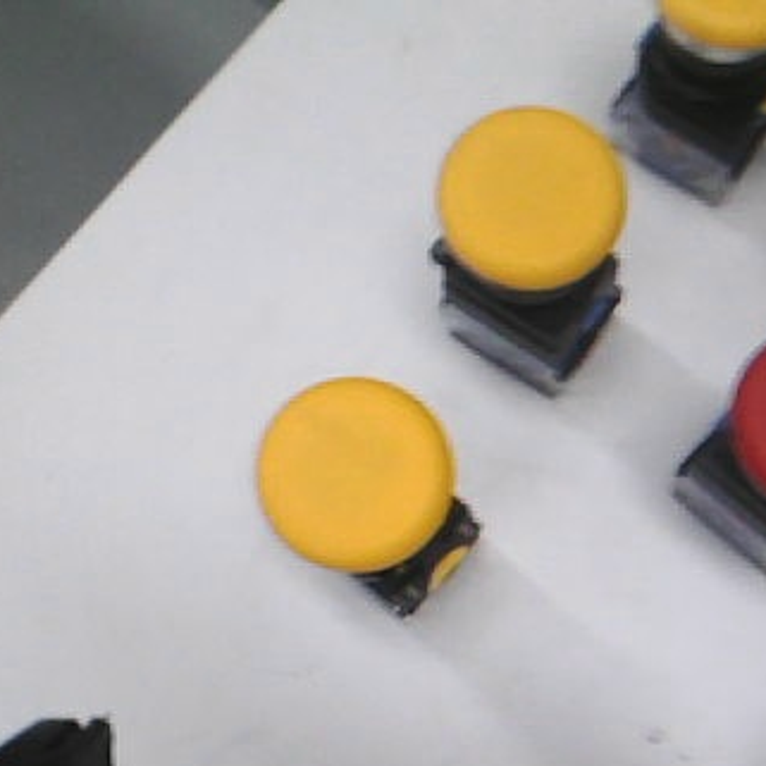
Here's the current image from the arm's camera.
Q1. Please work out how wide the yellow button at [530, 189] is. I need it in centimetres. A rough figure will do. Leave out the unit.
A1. 4

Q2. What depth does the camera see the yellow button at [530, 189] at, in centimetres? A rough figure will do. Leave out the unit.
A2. 23

